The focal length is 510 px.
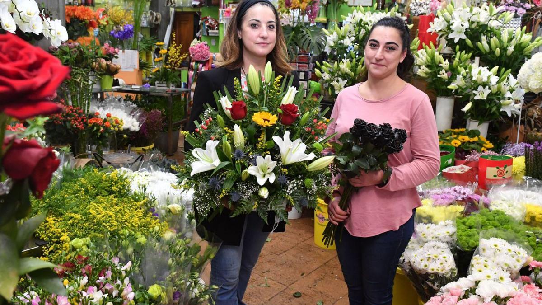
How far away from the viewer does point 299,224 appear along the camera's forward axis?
4.57 metres

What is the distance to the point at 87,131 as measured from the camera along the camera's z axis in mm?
3926

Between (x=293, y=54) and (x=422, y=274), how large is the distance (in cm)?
297

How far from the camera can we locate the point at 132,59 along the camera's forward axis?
6.66m

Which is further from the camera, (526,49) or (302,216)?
(302,216)

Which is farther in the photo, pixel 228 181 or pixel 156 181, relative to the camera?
pixel 156 181

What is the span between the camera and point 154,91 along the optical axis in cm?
636

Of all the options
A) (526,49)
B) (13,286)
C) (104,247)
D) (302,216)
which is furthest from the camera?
(302,216)

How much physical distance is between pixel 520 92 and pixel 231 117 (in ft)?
8.61

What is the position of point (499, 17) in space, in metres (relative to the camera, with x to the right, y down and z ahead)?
(1.80, -1.06, 4.00)

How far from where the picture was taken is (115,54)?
485 cm

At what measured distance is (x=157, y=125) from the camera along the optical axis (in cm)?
585

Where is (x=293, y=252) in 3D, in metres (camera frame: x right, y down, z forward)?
(0.18, 0.79, 4.01)

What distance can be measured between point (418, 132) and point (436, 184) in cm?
136

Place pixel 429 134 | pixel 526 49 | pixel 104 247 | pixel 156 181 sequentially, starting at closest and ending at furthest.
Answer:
1. pixel 104 247
2. pixel 429 134
3. pixel 156 181
4. pixel 526 49

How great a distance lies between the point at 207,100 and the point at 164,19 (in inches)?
373

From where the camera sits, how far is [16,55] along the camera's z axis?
58 cm

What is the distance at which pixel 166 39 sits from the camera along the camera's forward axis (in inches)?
417

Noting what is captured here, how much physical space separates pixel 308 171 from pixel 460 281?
2.27 ft

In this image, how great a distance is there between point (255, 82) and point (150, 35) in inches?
382

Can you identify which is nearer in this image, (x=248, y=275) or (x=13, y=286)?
(x=13, y=286)

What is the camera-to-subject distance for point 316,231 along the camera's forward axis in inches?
159

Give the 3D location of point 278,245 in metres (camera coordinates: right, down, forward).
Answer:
(0.06, 0.76, 4.16)
